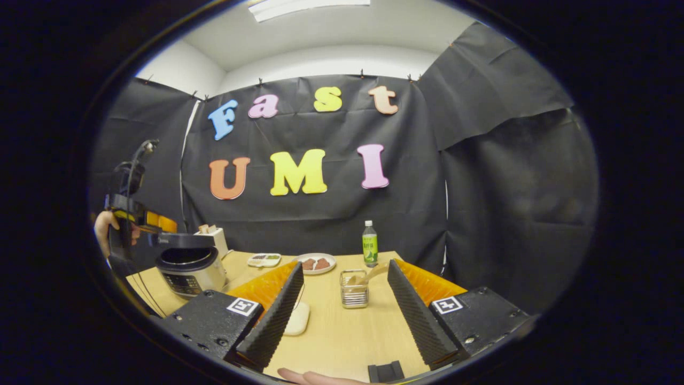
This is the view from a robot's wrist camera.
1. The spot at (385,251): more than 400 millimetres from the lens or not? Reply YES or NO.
YES
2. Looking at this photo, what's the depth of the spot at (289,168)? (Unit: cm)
Approximately 103.1 centimetres
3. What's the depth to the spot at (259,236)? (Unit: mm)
Approximately 971 millimetres
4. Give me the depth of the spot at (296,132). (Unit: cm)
Approximately 104.4 centimetres
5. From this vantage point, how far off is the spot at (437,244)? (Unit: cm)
Approximately 96.6 centimetres
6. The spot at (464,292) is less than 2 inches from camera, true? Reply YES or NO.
NO
